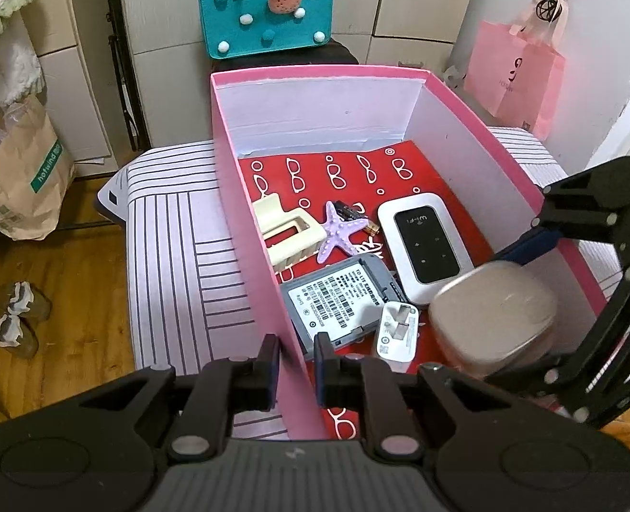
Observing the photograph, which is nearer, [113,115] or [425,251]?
[425,251]

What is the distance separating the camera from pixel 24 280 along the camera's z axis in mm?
907

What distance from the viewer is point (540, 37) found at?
695 mm

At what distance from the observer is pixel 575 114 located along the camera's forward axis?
70.2 cm

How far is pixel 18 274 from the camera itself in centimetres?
91.3

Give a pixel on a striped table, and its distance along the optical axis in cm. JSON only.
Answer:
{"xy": [177, 260], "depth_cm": 27.5}

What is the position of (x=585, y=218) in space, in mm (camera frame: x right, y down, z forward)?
(163, -23, 169)

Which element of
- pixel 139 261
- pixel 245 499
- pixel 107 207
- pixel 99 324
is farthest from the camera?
pixel 99 324

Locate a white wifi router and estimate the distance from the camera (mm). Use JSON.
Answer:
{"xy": [424, 246], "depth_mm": 277}

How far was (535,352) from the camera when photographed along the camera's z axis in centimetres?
17.1

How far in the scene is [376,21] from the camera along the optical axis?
3.052 ft

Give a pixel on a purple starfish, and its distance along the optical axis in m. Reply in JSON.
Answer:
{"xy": [343, 233], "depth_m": 0.288}

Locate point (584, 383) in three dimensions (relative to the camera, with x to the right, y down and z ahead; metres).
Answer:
(0.127, 0.058, 0.123)

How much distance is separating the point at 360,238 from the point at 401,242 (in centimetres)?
3.5

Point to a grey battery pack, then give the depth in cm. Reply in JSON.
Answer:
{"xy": [336, 298], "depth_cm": 25.9}

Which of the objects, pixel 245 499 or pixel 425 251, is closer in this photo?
pixel 245 499

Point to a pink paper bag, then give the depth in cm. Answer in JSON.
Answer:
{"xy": [513, 77], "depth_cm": 81.2}

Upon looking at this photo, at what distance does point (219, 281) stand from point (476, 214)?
0.749ft

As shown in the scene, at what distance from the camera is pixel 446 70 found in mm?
1157

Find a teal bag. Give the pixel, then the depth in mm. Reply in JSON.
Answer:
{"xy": [264, 6], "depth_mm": 643}

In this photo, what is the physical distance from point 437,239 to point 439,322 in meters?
0.093

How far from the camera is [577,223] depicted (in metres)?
0.173

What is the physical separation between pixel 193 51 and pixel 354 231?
84.8 cm
